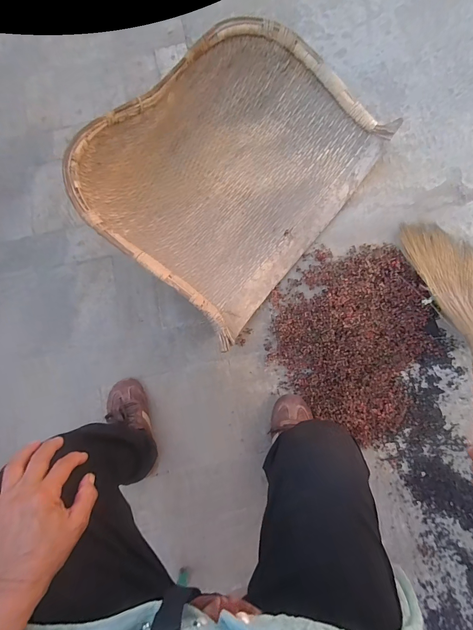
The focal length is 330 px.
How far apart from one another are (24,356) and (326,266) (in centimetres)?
80.2

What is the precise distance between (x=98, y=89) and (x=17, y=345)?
78.9 centimetres

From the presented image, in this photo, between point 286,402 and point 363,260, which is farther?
point 363,260

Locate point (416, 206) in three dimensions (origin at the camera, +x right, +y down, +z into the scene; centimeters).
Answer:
(49.9, -30.1, 91.7)

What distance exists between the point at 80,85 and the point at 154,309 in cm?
75.6

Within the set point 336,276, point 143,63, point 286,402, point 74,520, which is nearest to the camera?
point 74,520

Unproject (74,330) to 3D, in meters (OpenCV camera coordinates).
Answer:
(-0.412, 0.039, 0.845)

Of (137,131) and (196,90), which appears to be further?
(196,90)

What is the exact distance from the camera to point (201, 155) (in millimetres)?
957

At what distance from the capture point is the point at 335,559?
343 mm

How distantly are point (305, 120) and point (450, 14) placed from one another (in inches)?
27.03

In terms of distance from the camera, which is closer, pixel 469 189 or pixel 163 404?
pixel 163 404

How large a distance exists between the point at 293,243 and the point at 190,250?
0.885 feet

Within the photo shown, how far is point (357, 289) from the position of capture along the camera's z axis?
0.83 m

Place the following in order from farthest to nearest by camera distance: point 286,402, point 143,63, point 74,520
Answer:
point 143,63, point 286,402, point 74,520

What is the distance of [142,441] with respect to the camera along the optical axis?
656 millimetres

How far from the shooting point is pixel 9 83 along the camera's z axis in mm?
1010

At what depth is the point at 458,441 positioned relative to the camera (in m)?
0.76

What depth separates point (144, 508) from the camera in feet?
2.45

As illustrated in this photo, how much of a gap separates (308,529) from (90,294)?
0.74 metres

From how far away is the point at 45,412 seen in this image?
79.4cm

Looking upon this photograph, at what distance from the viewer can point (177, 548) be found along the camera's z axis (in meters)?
0.73

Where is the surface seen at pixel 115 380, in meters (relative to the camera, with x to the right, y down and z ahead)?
(-0.302, 0.164, 0.825)
